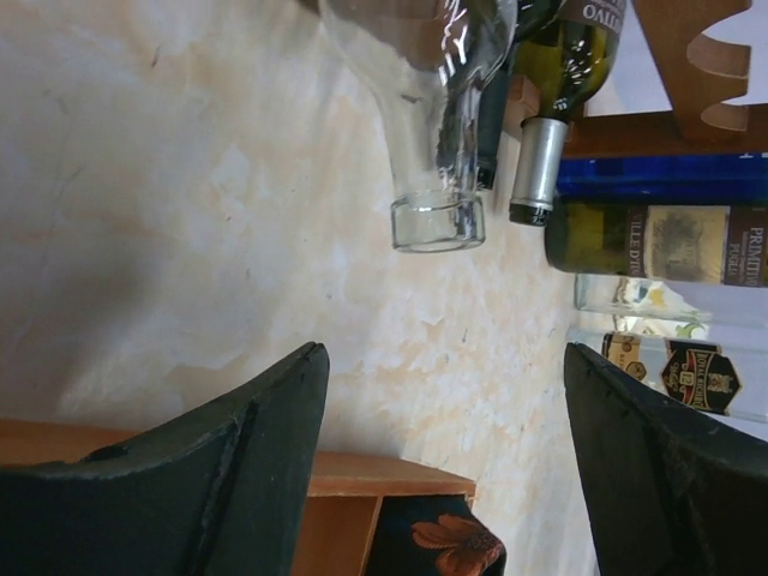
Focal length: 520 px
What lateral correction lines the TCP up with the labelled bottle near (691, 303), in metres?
right by 0.24 m
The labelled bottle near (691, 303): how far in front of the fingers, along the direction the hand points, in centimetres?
approx. 24 cm
